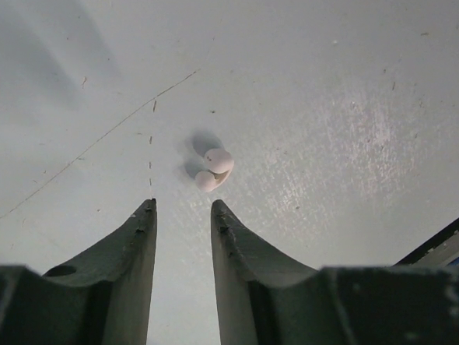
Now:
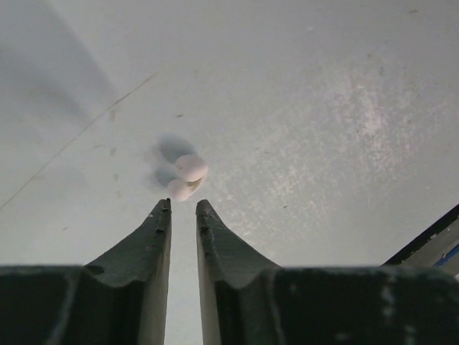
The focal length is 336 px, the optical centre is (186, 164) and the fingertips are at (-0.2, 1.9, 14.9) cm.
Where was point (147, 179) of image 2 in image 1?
[178, 169]
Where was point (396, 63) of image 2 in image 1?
[407, 80]
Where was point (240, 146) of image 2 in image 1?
[262, 145]
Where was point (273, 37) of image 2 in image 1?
[302, 47]
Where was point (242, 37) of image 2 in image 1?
[275, 44]
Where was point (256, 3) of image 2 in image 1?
[289, 14]
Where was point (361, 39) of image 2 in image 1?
[378, 55]
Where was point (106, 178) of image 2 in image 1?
[141, 165]
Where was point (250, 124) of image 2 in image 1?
[274, 125]
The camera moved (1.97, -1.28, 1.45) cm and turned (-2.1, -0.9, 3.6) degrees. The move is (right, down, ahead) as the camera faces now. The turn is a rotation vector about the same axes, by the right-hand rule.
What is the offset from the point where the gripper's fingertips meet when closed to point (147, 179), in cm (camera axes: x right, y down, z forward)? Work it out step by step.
Match in image 1: (178, 169)
Lens distortion: small
With the camera's turn undone = (178, 169) rotated by (2.1, 0.9, -3.6) degrees = (183, 157)
Parallax in x = 183 − 147 = 36 px
Pixels from centre = 183 − 186 = -3 px
Depth = (focal length × move right − pixels from centre × move ahead) ÷ parallax = (336 × 1.97 − (-3) × 1.45) ÷ 36 = (661.92 − (-4.35)) ÷ 36 = 666.27 ÷ 36 = 18.5 cm
Right of the camera = (x − centre x) × depth ÷ focal length = (147 − 186) × 18.5 ÷ 336 = -2.1 cm
Down from the camera = (y − centre y) × depth ÷ focal length = (179 − 164) × 18.5 ÷ 336 = 0.8 cm
From the fingertips = (right, down, depth) − fingertips = (-2.1, 0.8, 18.5) − (-0.2, 1.9, 14.9) = (-1.9, -1.1, 3.6) cm
Would closing now pinch that exact spot? no
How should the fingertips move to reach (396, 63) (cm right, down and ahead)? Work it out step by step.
Match in image 1: (407, 80)
Lens distortion: small
With the camera's turn undone = (407, 80) rotated by (2.1, 0.9, -3.6) degrees = (411, 52)
Parallax in x = 411 − 396 = 15 px
Pixels from centre = 411 − 186 = 225 px
Depth = (focal length × move right − pixels from centre × move ahead) ÷ parallax = (336 × 1.97 − 225 × 1.45) ÷ 15 = (661.92 − 326.25) ÷ 15 = 335.67 ÷ 15 = 22.4 cm
Right of the camera = (x − centre x) × depth ÷ focal length = (396 − 186) × 22.4 ÷ 336 = 14.0 cm
Down from the camera = (y − centre y) × depth ÷ focal length = (63 − 164) × 22.4 ÷ 336 = -6.7 cm
From the fingertips = (right, down, depth) − fingertips = (14.0, -6.7, 22.4) − (-0.2, 1.9, 14.9) = (14.2, -8.6, 7.5) cm
Would closing now pinch that exact spot? no
